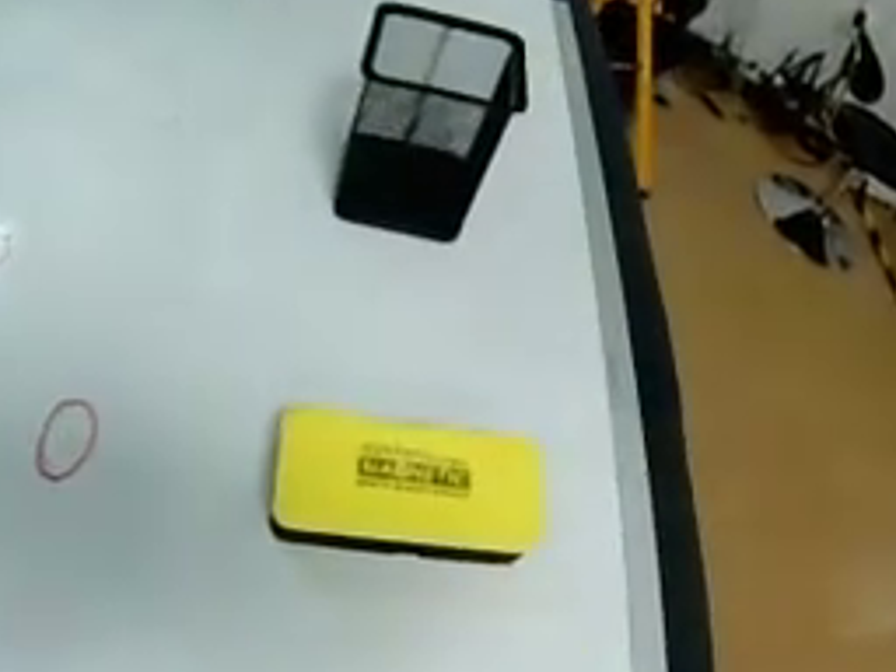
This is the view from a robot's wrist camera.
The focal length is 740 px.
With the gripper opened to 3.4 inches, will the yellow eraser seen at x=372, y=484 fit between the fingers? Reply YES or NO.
YES.
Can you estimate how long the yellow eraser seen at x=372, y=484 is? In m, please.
0.106 meters.
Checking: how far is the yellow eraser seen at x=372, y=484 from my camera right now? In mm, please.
285 millimeters.
